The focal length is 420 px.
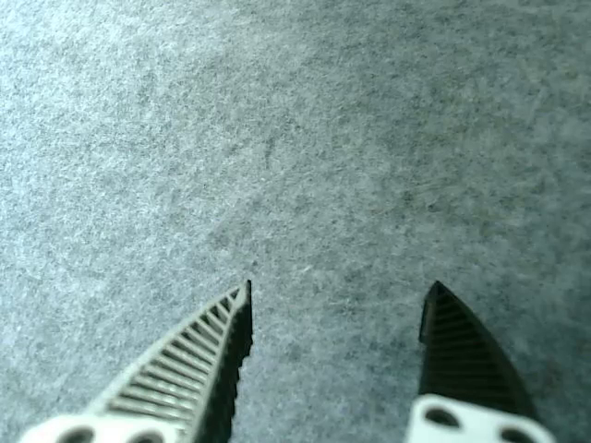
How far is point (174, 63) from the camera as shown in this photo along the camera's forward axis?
234 millimetres

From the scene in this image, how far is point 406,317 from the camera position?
15.1cm

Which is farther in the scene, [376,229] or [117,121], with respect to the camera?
[117,121]

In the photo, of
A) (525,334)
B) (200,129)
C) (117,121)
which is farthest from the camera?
(117,121)

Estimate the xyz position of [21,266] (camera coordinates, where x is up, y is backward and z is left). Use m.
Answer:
(-0.023, -0.219, 0.143)

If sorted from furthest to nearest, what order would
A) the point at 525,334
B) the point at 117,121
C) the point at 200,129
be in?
1. the point at 117,121
2. the point at 200,129
3. the point at 525,334

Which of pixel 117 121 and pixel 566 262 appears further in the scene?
pixel 117 121

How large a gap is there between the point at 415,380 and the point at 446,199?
0.067 metres

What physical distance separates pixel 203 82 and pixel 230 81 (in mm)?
16

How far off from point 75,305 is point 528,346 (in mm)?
192

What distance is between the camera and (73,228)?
8.51 inches

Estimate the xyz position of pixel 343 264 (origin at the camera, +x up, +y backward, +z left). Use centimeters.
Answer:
(-1.7, -16.5, -2.0)

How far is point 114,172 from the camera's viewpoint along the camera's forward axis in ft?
0.725

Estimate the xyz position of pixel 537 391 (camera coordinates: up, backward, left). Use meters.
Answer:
(-0.053, -0.131, -0.077)

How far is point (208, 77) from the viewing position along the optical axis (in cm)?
22.2

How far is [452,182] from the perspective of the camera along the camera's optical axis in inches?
6.38

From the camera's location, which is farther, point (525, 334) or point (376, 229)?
point (376, 229)

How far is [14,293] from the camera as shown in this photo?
0.701ft

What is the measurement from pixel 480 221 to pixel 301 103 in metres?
0.096

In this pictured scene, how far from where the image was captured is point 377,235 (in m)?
0.164

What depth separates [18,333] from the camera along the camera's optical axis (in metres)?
0.204

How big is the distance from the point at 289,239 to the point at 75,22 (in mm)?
226

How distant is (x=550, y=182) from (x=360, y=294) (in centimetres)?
8.0
